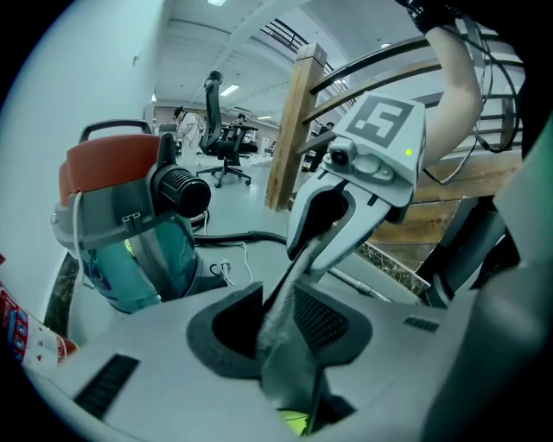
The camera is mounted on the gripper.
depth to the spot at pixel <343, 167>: 122 mm
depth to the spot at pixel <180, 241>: 257 mm
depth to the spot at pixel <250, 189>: 1354 mm
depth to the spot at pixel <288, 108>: 707 mm
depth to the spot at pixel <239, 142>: 1130 mm
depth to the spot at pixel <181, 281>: 254 mm
